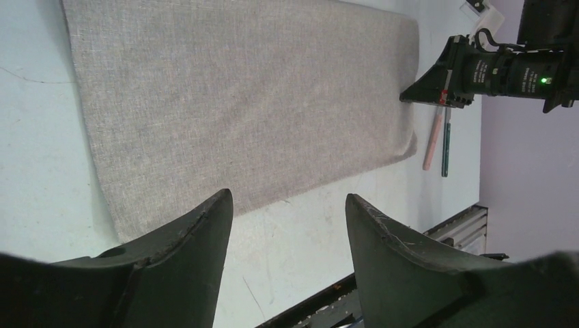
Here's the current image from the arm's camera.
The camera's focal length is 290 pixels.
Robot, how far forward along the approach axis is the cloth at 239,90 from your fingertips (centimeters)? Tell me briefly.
19.1 cm forward.

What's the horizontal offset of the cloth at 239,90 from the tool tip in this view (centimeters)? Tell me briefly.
5.5 cm left, more or less.

